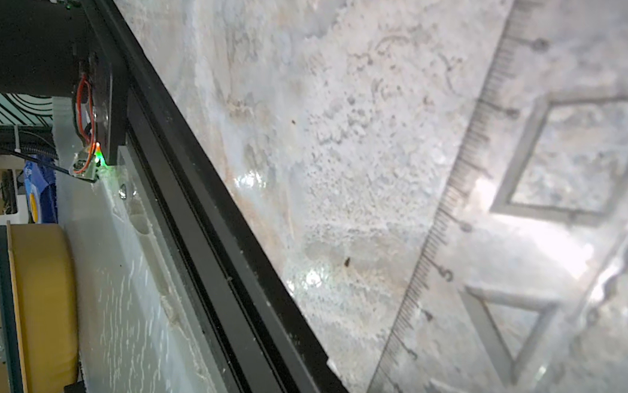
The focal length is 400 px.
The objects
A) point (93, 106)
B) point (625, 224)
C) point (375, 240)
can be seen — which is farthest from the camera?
point (93, 106)

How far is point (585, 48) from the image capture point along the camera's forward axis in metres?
0.053

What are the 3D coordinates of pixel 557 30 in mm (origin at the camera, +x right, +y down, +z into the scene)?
(35, -22, 56)

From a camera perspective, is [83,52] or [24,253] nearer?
[83,52]

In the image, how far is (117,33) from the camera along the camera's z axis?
254mm

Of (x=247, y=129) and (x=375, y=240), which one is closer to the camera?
(x=375, y=240)

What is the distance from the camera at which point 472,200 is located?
6.9 centimetres

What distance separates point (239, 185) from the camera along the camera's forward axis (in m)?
0.139

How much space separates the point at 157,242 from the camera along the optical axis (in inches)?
8.88

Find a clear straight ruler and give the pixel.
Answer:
[585,147]

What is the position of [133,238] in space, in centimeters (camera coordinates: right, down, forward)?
(-10.7, 2.4, 25.0)

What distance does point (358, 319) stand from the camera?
9.5cm

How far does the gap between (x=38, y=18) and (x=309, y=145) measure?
0.285 m

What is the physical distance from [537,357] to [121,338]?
1.069 ft

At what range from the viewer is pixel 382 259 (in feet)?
0.286

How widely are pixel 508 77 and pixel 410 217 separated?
30 mm

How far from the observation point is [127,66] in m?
0.242

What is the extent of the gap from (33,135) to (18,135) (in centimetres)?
1.8
